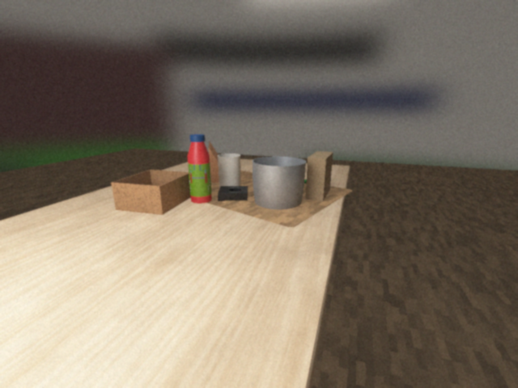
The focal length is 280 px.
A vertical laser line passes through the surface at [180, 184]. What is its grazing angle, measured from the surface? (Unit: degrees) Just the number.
0
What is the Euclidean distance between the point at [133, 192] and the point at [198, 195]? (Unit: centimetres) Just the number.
12.3
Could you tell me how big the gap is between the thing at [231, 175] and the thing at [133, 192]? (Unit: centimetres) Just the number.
8.0
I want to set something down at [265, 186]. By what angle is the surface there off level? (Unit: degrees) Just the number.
87
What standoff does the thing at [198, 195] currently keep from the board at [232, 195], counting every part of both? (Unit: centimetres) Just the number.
1.4
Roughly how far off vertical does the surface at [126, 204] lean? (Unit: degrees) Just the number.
0
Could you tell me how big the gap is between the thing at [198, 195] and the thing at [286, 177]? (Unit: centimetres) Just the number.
8.9
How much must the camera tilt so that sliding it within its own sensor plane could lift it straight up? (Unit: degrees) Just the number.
17
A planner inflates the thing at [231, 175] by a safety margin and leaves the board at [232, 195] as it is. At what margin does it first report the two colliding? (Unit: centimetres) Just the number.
2.4
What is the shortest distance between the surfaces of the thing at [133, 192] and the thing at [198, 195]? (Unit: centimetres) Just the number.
0.9
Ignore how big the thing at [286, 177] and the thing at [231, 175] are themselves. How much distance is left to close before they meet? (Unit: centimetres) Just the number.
7.7
